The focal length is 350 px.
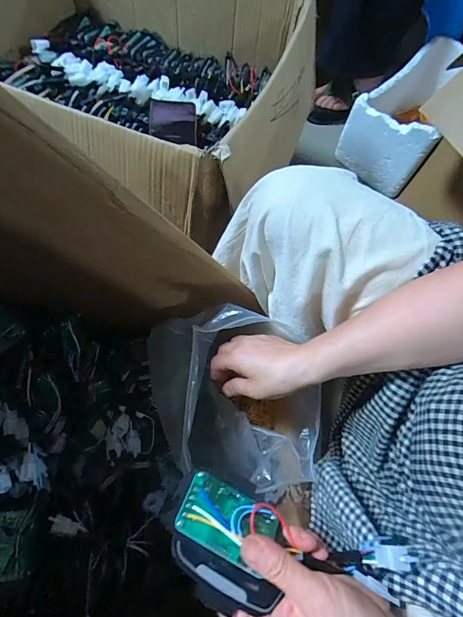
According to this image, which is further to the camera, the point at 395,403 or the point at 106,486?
the point at 106,486

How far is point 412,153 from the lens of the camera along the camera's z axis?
879 mm

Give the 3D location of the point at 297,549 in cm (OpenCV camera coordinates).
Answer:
(5.0, 18.7, 27.8)

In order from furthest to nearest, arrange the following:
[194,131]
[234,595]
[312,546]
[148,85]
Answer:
[148,85], [194,131], [312,546], [234,595]

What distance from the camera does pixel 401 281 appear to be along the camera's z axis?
0.37 meters

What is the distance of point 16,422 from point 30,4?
3.142 ft

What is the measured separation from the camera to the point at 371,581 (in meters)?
0.30

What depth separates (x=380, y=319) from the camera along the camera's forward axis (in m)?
0.35

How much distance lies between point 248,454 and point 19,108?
43.7cm

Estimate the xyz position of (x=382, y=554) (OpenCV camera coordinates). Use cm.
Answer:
(12.6, 20.6, 30.3)

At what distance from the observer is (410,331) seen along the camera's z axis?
33.9 cm

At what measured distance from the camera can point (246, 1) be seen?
27.54 inches

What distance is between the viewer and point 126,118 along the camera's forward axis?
61.3 cm

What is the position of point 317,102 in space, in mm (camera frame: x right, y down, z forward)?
(264, -642, 1101)

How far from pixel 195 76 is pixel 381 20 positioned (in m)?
0.62

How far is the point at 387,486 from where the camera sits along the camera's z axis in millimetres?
420

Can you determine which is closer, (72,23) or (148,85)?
(148,85)

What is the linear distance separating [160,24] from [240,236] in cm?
67.6

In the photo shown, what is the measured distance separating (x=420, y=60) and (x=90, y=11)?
0.84 m

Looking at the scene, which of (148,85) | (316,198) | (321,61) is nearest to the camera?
(316,198)

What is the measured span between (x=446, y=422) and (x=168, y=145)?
1.403ft

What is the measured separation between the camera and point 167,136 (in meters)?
0.57
